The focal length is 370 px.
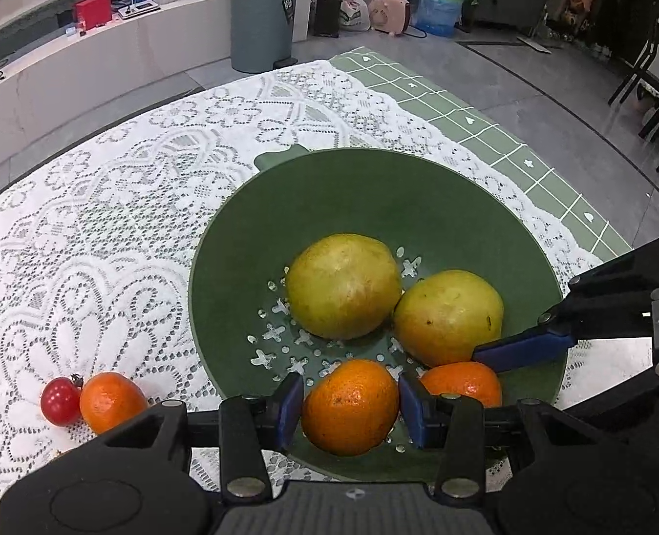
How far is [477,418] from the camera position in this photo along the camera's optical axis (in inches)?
3.33

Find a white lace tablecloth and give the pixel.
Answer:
(109,223)

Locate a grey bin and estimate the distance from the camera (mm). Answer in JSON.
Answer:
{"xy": [263, 23], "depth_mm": 1103}

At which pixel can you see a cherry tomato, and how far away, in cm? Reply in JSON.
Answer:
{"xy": [60, 401], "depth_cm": 16.5}

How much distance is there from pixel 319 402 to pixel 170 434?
0.230ft

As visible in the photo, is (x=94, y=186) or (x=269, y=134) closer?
(x=94, y=186)

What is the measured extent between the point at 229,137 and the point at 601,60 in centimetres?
496.9

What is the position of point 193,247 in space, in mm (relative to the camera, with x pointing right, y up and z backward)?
(-105, 16, -267)

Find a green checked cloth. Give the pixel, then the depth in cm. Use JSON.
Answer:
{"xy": [499, 130], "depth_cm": 42.1}

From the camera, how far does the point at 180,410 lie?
0.090 meters

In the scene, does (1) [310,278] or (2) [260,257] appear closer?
(1) [310,278]

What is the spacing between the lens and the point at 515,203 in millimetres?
339

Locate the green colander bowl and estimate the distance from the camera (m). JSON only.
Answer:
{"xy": [451, 203], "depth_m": 0.231}

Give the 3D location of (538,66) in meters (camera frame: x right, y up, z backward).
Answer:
(1.402, 1.439, -1.940)

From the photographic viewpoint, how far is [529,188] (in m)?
0.359

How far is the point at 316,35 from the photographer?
1.576 m

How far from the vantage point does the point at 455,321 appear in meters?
0.188

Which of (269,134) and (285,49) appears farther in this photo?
(285,49)

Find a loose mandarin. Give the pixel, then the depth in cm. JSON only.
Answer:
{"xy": [109, 401], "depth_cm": 15.8}

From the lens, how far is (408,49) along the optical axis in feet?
5.254

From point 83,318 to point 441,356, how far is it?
0.248 m

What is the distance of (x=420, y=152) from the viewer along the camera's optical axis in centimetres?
36.5

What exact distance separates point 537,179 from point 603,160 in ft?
4.745
